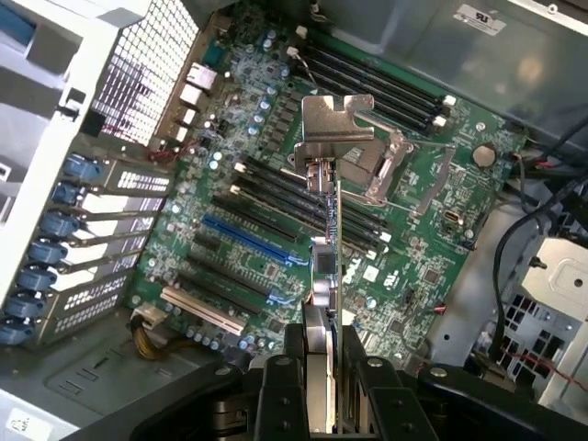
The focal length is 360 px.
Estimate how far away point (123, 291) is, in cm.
35.7
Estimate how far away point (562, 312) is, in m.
0.26
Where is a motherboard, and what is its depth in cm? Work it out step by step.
Position in the image: (223, 265)
Edges: (181, 150), (456, 275)
Span in the image = √((456 − 181)² + (275 − 150)²) = 302 px
True span ≈ 28.8 cm
Depth = focal length × true span ÷ span in the image = 360 × 28.8 ÷ 302 = 34.3 cm
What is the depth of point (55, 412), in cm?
21.9
